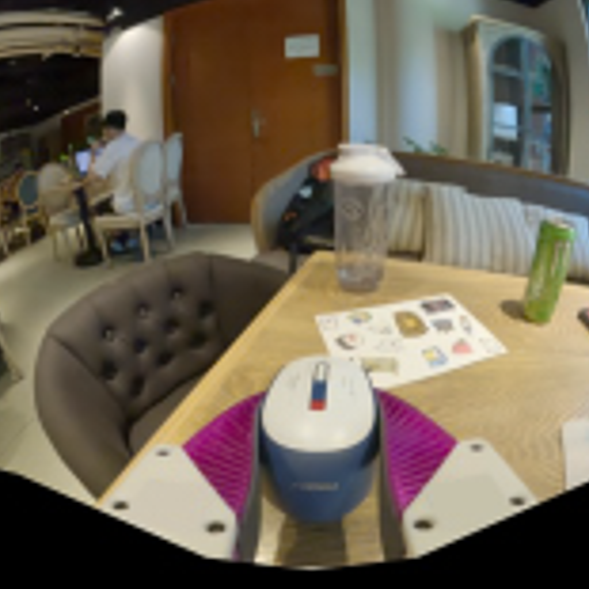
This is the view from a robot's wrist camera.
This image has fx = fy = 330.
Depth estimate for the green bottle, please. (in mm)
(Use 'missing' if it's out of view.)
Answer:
~354 mm
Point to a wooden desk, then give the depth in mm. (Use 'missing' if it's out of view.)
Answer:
(495, 378), 318 mm
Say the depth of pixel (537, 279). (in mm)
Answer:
~374 mm
